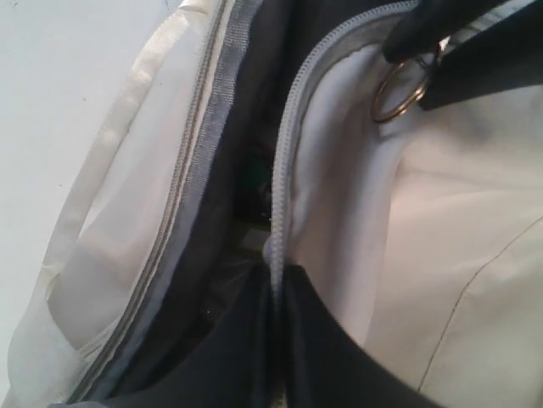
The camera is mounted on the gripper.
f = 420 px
far object the point at x=114, y=109 vs the point at x=231, y=332:
the point at x=114, y=109
the point at x=187, y=364 vs the point at x=53, y=255 closest:
the point at x=187, y=364
dist the point at x=231, y=332 to the point at x=187, y=364:
12 millimetres
the point at x=113, y=239 camera range:
296 millimetres
the point at x=81, y=222 distance from viewpoint:
317 millimetres
